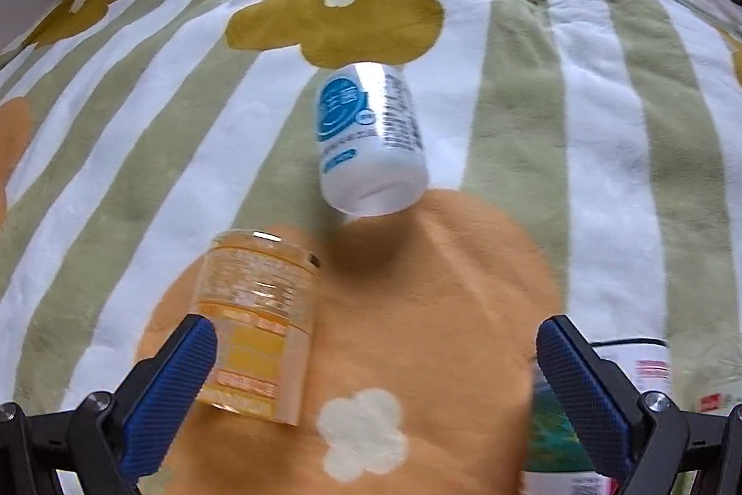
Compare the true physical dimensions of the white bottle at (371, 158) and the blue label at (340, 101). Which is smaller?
blue label
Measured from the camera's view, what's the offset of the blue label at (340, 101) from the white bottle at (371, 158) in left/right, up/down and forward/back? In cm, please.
1.8 left, 3.5 up and 1.8 forward
